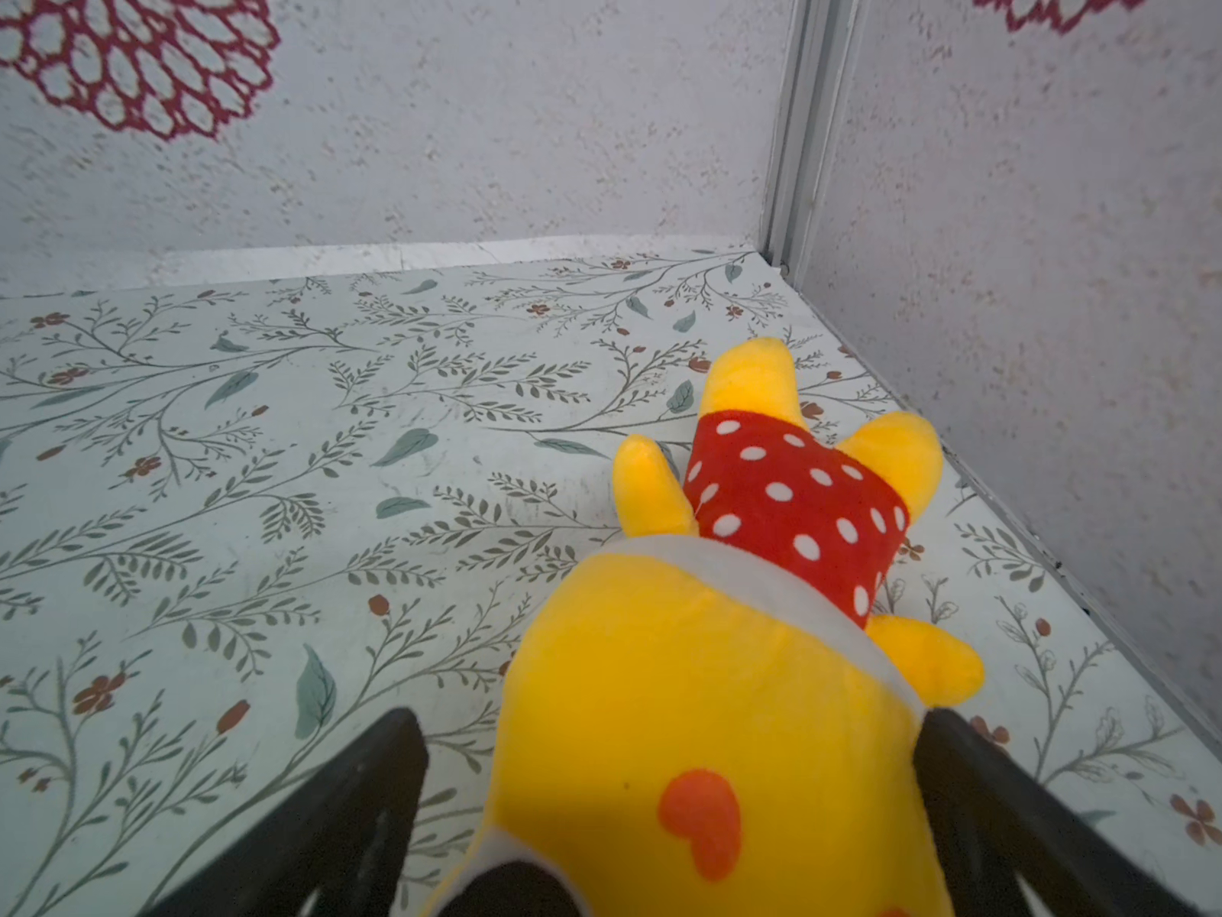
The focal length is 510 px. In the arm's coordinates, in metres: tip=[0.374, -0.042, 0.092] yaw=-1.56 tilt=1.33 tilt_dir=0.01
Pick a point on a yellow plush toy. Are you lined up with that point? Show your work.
Yellow plush toy: pixel (699, 716)
Going straight down, the gripper lands at: (675, 743)
Offset right in the picture ≈ 0.004 m
Offset up in the picture ≈ 0.004 m
Picture right, in the arm's axes = (cos(yaw), sin(yaw)) = (cos(-1.56), sin(-1.56)) = (0.011, -1.000)
Picture up, in the arm's axes = (-sin(yaw), cos(yaw)) = (1.000, 0.011)
Move = offset right × picture right + offset up × picture up = 0.004 × (0.011, -1.000) + 0.004 × (1.000, 0.011) = (0.004, -0.004) m
New position = tip + move = (0.374, -0.042) + (0.004, -0.004) = (0.378, -0.046) m
Distance to move = √(0.004² + (-0.004)²) = 0.006 m
Lined up (within 0.02 m)? 0.006 < 0.02, so yes
